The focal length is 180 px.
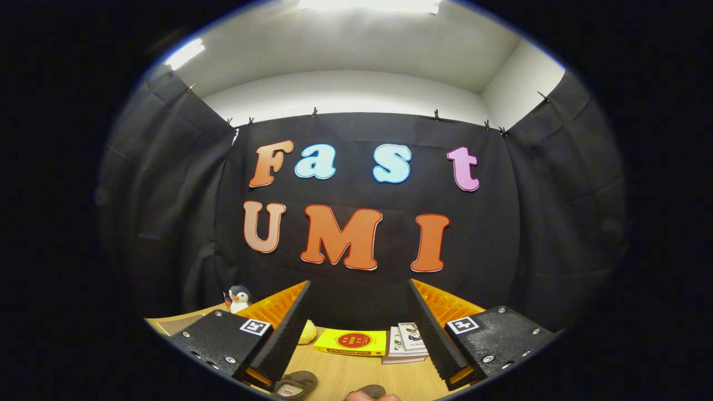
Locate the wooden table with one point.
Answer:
(345, 372)

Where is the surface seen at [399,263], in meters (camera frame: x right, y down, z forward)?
(0.169, 0.289, 0.788)

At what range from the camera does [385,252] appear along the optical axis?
0.804 metres

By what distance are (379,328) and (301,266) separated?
1.724ft

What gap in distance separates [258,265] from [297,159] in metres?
0.736

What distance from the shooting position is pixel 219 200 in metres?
0.978

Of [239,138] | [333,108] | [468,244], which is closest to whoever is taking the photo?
[468,244]

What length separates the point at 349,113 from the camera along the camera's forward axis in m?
1.042

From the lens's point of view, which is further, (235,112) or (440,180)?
(235,112)

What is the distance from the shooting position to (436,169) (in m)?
0.893

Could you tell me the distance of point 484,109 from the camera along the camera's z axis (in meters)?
1.483

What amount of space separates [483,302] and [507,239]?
1.368ft

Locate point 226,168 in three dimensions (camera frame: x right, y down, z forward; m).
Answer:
(-0.984, -0.329, 1.040)

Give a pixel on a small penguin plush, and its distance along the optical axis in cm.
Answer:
[239, 299], 54.8 cm

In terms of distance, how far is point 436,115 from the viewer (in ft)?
3.546

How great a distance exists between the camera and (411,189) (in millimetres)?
868

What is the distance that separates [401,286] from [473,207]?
58.8 cm

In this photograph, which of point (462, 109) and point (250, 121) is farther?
point (462, 109)

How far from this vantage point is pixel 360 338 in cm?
53.1
